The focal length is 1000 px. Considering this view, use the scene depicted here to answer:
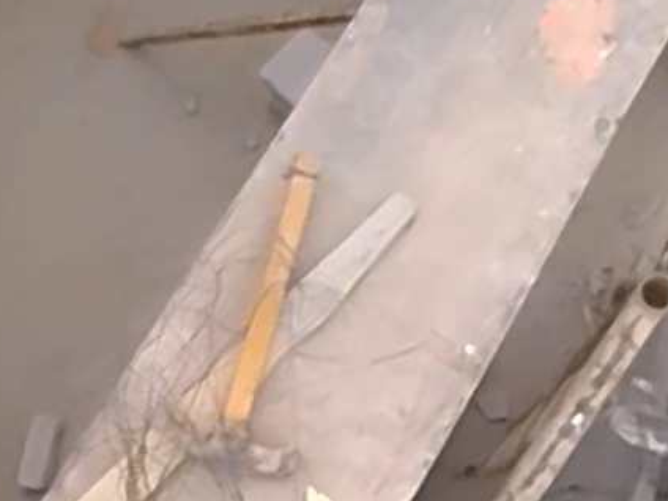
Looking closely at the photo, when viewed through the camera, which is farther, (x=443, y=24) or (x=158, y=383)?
(x=443, y=24)

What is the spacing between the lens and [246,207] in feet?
3.34

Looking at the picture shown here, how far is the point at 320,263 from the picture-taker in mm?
991

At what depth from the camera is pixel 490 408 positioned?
2.87 meters

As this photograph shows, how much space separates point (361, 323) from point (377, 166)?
0.17 m

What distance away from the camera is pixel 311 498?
943 millimetres

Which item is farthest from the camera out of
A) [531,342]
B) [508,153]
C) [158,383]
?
[531,342]

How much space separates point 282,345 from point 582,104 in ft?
1.32

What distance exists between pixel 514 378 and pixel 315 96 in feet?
6.40

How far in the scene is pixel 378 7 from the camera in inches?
42.90

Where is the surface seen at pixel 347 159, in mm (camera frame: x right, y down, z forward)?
(14, -94, 1042)

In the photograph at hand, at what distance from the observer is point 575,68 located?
1.05 m

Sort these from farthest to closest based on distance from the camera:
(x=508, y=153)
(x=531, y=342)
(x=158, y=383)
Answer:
(x=531, y=342) > (x=508, y=153) > (x=158, y=383)

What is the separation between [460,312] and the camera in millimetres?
997

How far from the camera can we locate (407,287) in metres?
1.01

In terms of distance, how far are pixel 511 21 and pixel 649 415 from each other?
2.256 feet

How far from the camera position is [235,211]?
3.361ft

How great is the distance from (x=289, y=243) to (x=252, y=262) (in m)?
0.04

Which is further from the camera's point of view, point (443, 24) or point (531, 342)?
point (531, 342)

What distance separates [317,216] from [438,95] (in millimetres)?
186

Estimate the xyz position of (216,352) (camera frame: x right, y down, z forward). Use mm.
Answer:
(-107, 94, 937)

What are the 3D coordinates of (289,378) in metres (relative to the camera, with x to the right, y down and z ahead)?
(-0.043, 0.124, 0.971)

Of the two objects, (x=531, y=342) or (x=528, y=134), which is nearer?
(x=528, y=134)
